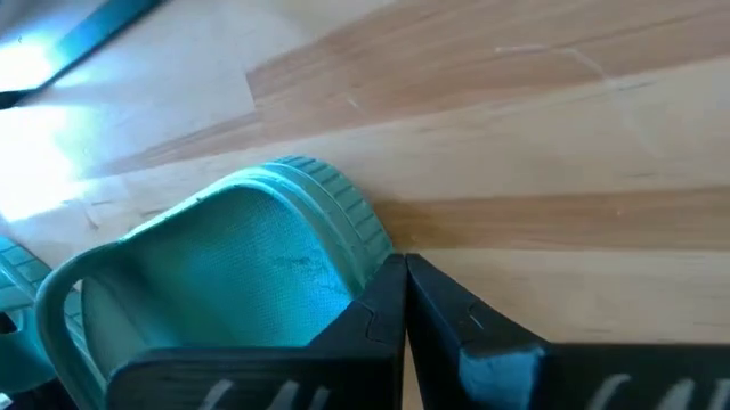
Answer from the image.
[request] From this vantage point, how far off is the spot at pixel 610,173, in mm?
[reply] around 90 mm
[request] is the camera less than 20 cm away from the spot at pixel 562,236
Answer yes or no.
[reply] yes
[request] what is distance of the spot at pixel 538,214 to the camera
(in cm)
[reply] around 10.2 cm
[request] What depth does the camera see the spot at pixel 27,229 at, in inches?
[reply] around 12.7 in
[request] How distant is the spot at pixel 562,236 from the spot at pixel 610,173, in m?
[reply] around 0.021 m
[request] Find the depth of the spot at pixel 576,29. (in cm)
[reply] around 8.2 cm
